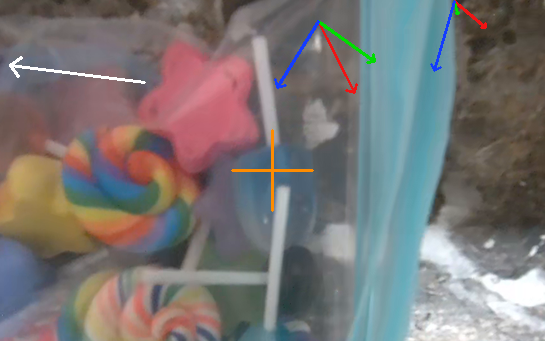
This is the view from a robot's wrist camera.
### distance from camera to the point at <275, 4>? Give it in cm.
10.2cm

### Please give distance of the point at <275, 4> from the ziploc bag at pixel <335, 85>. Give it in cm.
2.1cm

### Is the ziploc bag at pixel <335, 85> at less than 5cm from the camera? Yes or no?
No

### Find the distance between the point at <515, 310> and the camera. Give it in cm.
10.6cm

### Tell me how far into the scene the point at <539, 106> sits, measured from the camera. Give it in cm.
10.2cm

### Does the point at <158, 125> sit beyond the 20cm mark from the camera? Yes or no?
No

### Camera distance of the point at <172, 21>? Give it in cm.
10.3cm

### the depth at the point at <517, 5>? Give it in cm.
10.1cm

